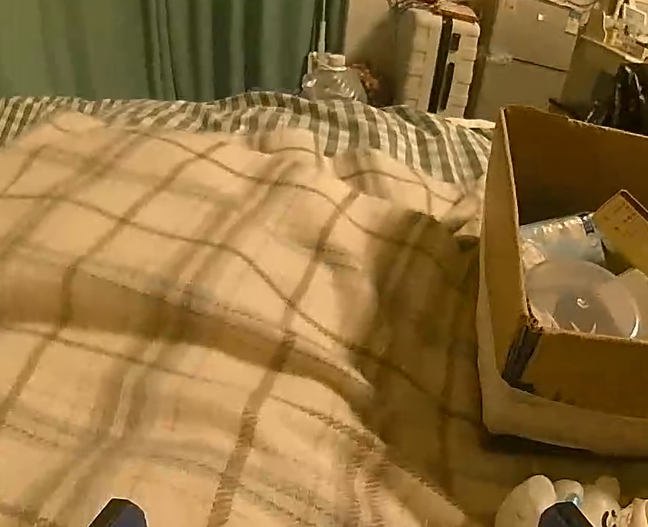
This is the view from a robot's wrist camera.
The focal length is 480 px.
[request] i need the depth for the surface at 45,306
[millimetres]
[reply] 191 millimetres from the camera.
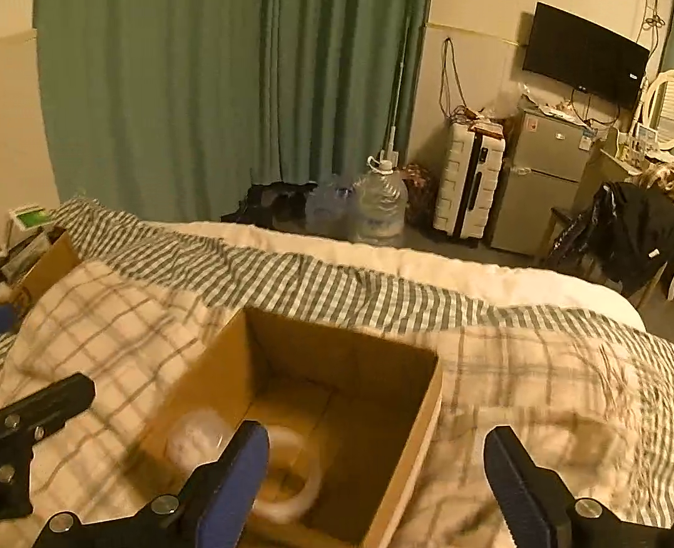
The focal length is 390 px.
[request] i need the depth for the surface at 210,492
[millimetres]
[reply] 79 millimetres from the camera.
